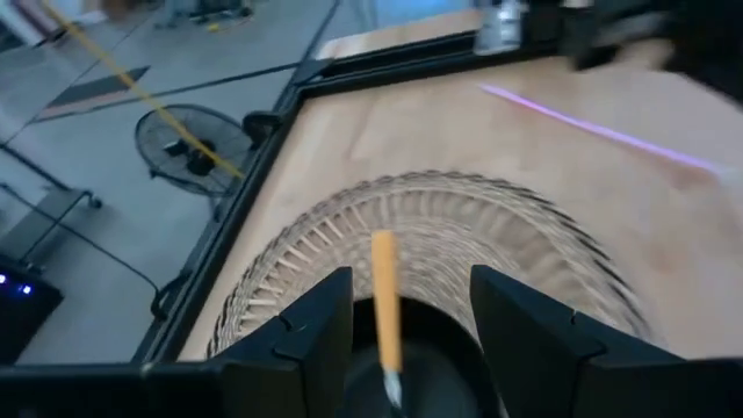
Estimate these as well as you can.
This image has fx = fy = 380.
Operator: How much further along its pointing direction must the tool tip go to reach the level of the yellow handle located at (383, 237)?
a: 0.074 m
b: 0.155 m
c: 0.326 m
d: 0.035 m
Robot: b
Operator: Hey, is the hand aimed at the yellow handle located at (383, 237) to within about 0.03 m?
a: Yes
b: No
Robot: b
